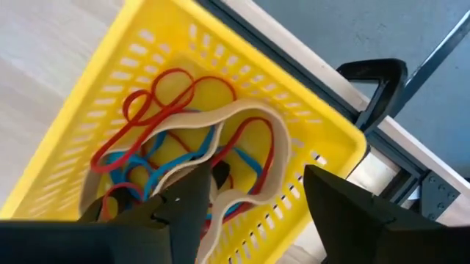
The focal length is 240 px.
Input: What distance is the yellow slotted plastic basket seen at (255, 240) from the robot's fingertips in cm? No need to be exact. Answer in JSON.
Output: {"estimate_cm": 5}
